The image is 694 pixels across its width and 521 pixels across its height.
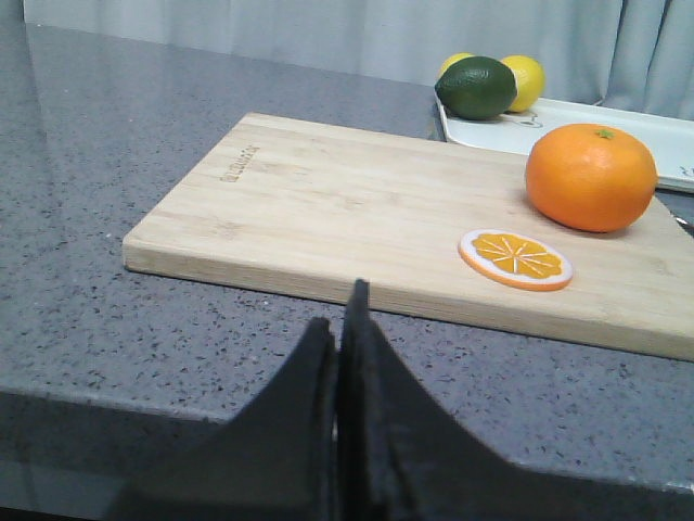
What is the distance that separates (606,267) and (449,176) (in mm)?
130

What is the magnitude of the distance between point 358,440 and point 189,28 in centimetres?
76.3

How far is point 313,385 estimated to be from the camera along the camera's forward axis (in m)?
0.090

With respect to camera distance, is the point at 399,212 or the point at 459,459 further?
the point at 399,212

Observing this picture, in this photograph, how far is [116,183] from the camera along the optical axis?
34.3 cm

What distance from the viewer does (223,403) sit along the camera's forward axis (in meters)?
0.193

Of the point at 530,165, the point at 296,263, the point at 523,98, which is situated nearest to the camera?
the point at 296,263

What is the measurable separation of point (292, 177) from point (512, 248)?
145 millimetres

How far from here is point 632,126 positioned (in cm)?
66.9

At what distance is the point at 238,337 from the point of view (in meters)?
0.226

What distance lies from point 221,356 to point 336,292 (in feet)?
0.207

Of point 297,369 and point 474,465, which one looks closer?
point 474,465

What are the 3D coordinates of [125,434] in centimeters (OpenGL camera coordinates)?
(-7.9, -7.0, -19.1)

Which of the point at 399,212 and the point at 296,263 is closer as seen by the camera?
the point at 296,263

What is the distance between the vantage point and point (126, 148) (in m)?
0.400

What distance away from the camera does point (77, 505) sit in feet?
0.672

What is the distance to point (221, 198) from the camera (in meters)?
0.307

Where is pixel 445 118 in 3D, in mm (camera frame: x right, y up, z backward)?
(98, 118, -537)

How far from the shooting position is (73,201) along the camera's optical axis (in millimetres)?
315

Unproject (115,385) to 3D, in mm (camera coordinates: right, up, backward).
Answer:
(-84, -54, -194)

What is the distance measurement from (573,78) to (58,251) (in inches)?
27.46

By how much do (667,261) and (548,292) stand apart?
0.337ft

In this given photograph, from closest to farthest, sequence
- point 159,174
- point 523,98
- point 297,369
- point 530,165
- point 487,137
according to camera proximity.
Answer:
point 297,369, point 530,165, point 159,174, point 487,137, point 523,98
